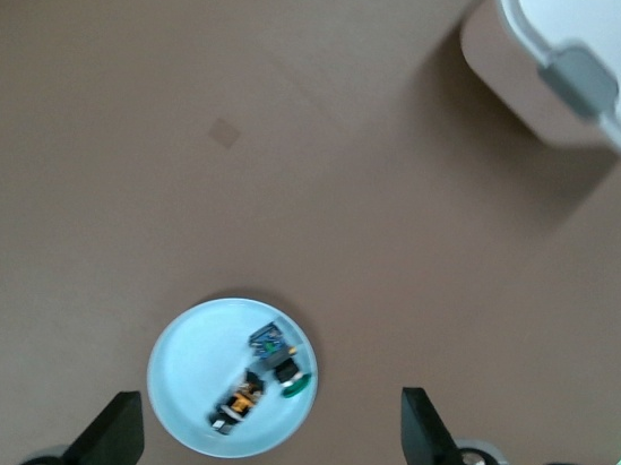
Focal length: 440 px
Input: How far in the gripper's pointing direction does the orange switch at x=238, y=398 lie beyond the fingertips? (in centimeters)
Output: About 30 cm.
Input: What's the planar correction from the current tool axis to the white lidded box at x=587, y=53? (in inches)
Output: Right 9 in / up 7 in.
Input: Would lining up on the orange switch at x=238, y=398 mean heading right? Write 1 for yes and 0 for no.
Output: 0
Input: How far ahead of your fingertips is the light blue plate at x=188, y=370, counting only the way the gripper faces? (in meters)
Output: About 0.32 m.
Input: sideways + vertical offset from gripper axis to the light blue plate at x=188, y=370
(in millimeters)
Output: Left 120 mm / down 124 mm.
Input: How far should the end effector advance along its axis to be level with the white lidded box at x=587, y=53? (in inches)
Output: About 8 in.
